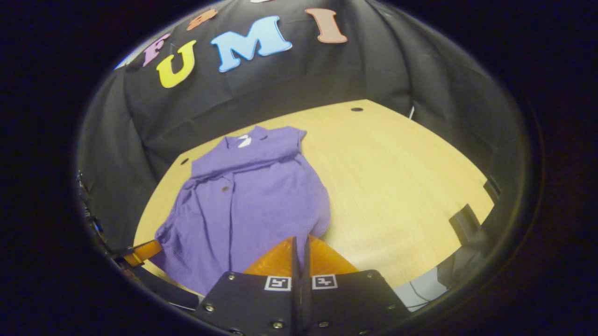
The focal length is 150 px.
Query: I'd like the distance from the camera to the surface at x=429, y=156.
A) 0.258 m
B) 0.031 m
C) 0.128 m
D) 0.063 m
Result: A) 0.258 m
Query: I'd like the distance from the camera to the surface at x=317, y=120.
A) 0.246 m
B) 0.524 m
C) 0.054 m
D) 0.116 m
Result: B) 0.524 m
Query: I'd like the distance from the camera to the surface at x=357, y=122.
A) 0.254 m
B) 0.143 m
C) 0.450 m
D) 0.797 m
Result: C) 0.450 m
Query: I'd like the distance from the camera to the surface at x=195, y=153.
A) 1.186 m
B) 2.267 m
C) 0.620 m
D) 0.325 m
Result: C) 0.620 m
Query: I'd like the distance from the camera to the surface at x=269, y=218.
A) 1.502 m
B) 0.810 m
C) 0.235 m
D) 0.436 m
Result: C) 0.235 m
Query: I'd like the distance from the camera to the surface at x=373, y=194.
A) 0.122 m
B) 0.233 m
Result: B) 0.233 m
